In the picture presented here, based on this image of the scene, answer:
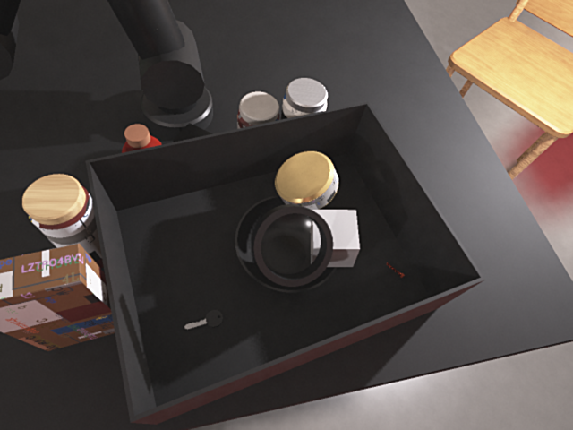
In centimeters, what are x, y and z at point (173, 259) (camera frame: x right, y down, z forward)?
(-16.1, 6.3, 52.6)

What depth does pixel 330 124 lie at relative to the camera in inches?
22.40

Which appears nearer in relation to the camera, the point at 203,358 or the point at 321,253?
the point at 321,253

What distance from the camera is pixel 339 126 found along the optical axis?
584mm

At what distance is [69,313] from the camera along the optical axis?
376mm

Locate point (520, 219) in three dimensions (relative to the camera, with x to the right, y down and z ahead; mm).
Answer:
(401, 7, 636)

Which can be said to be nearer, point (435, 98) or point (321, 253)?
point (321, 253)

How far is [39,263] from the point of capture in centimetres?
32.7

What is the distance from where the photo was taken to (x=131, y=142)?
48.5 cm

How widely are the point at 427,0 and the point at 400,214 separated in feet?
7.324

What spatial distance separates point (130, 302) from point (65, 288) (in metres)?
0.139

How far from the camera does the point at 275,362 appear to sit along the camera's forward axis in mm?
362

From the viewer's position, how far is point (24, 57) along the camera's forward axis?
0.693m

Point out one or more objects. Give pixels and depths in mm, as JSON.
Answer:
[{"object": "block", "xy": [341, 235], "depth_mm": 458}, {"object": "box", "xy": [54, 298], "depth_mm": 336}, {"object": "can", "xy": [307, 180], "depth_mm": 501}]

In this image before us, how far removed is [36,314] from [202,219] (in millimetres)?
252

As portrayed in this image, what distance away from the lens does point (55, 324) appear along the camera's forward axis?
0.389 metres

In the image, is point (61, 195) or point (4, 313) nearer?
point (4, 313)

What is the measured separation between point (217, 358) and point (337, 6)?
2.729 feet
